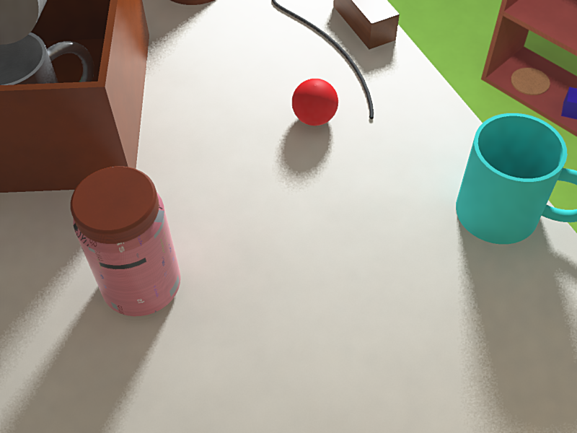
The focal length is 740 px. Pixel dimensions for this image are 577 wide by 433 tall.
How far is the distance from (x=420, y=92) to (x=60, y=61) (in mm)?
356

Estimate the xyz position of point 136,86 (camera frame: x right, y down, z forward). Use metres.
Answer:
(-0.139, -0.119, 0.679)

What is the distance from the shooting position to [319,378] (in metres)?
0.540

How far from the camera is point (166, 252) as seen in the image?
0.531 metres

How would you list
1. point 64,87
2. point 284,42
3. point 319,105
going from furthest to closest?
1. point 284,42
2. point 319,105
3. point 64,87

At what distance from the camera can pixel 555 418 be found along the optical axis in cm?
52.0

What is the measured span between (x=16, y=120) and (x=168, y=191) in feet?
0.452

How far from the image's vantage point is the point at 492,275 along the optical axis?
0.590 m

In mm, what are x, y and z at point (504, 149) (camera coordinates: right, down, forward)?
(178, -56, 611)

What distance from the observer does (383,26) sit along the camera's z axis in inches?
28.78

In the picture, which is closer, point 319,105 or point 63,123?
point 63,123

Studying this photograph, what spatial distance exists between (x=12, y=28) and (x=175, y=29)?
203 mm

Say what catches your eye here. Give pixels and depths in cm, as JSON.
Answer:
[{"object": "ball", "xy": [314, 102], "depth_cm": 65.4}, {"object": "jar", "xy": [126, 239], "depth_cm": 48.9}]

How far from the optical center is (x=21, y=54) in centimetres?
65.0

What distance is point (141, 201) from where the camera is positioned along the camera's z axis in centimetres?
49.4

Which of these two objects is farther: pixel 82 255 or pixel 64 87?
pixel 82 255

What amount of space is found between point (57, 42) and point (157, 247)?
0.345 metres

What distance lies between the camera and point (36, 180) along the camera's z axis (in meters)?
0.634
